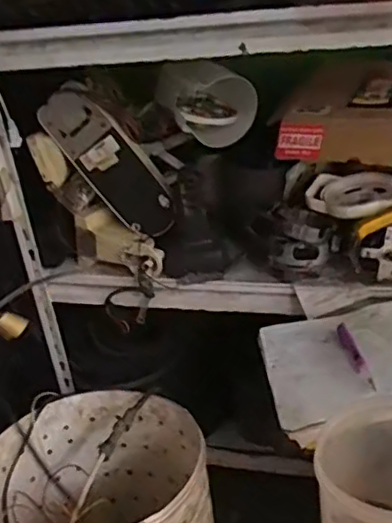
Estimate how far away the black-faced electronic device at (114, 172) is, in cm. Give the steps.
Opposite edges: (53, 93), (168, 230)
Physical size ≈ 28.8 cm
Size in pixels = √((168 - 53)² + (230 - 93)²) = 179 px
Focal length ≈ 610 px
Depth = focal length × physical size / size in pixels = 610 × 28.8 / 179 = 98.1 cm
